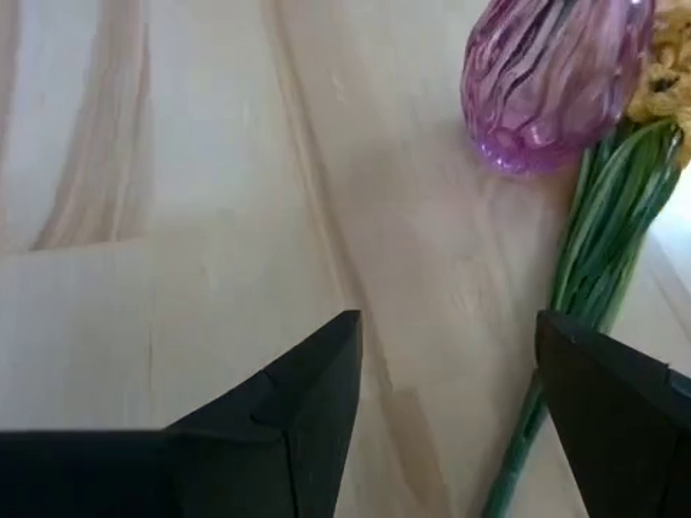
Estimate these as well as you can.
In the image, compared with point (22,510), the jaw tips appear higher.
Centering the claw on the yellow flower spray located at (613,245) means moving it 5.9cm to the right and 0.1cm up.
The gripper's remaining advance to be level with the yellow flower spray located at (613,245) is 5.8cm.
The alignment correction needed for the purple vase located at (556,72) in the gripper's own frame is 3.3cm to the right and 5.8cm up.
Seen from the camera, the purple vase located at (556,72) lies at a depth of 14.6cm.
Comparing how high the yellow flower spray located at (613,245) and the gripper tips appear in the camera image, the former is higher.
